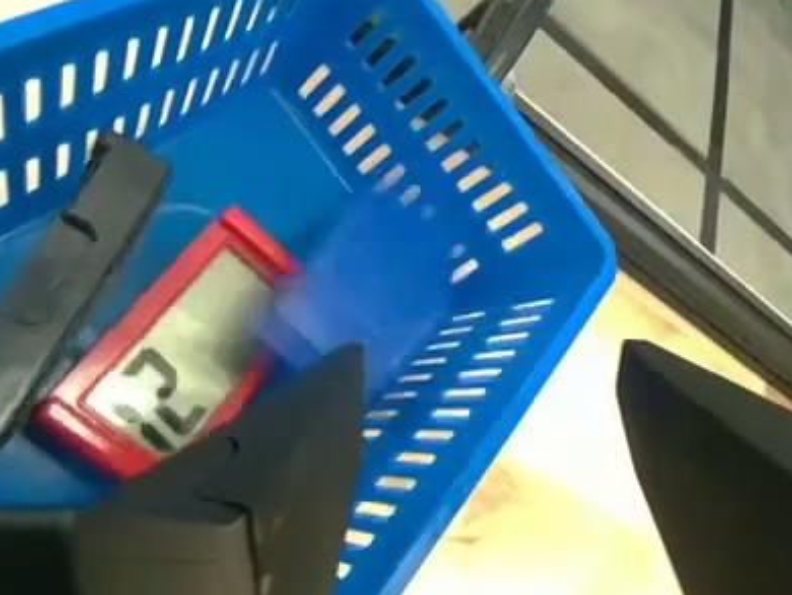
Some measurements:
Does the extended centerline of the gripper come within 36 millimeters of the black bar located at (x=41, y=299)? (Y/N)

N

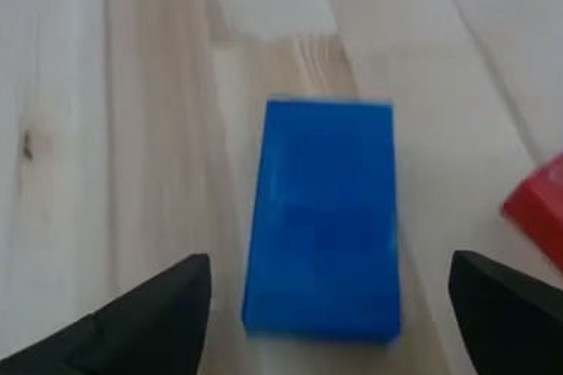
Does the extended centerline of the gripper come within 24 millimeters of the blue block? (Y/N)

Y

